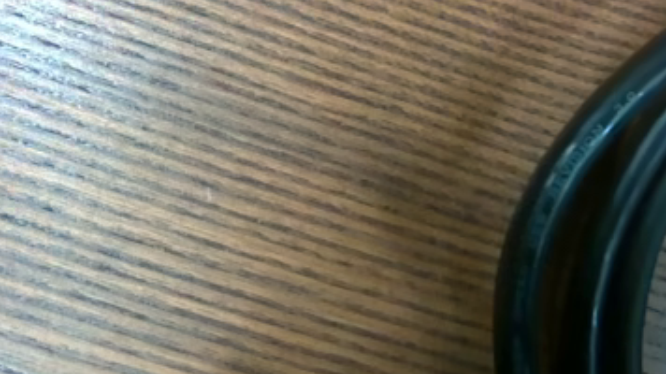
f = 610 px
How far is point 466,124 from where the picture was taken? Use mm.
93

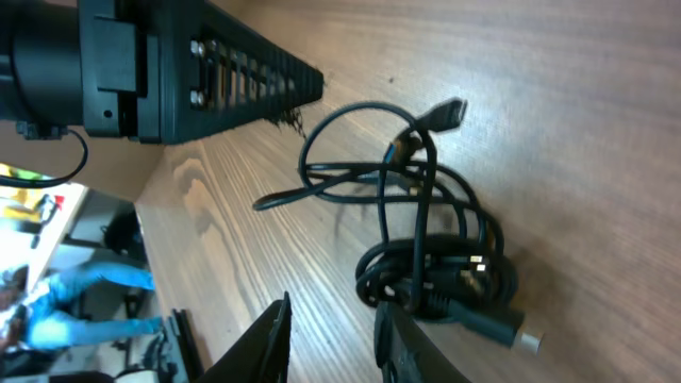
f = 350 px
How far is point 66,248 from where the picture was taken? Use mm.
2126

